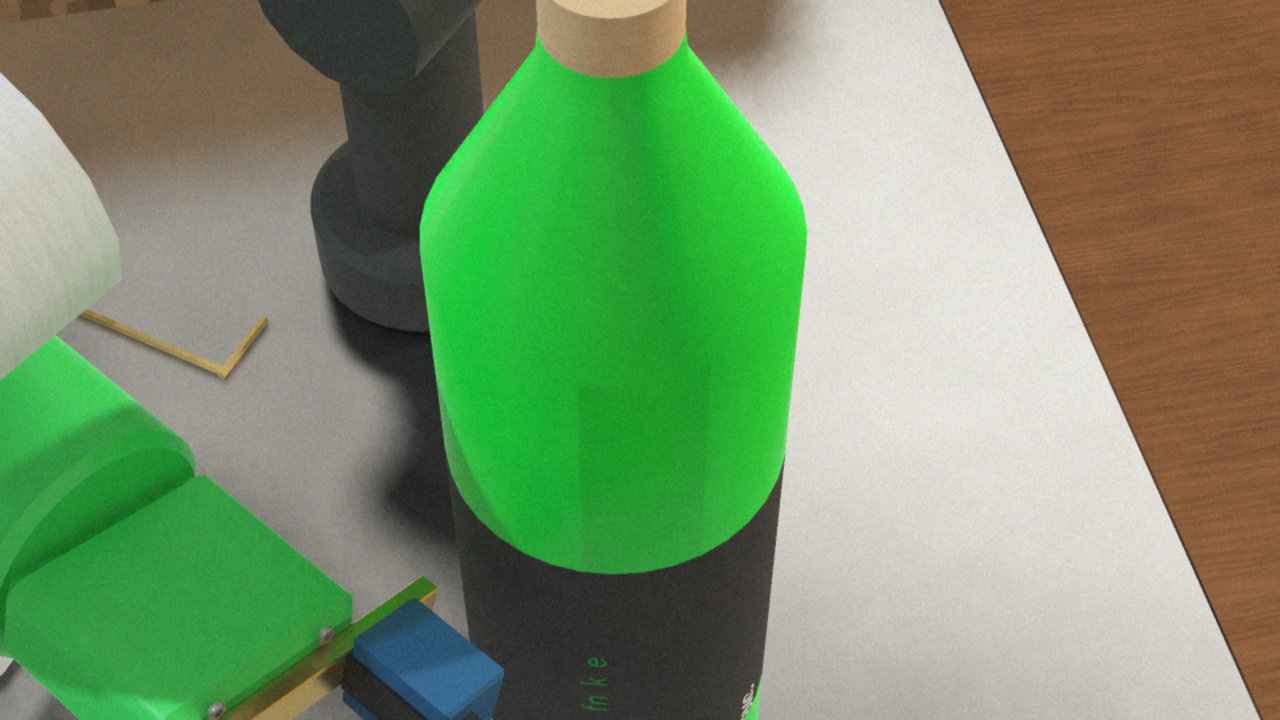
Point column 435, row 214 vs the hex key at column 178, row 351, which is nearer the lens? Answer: From the camera's viewpoint, the closer of point column 435, row 214 and the hex key at column 178, row 351 is point column 435, row 214.
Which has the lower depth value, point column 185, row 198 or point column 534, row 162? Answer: The nearer to the camera, of point column 185, row 198 and point column 534, row 162, is point column 534, row 162.
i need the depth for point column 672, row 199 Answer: The range from the camera to point column 672, row 199 is 41.9 cm.
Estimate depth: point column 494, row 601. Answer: The depth of point column 494, row 601 is 53.2 cm.
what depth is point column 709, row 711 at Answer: Measured from the camera, point column 709, row 711 is 57.0 cm away.
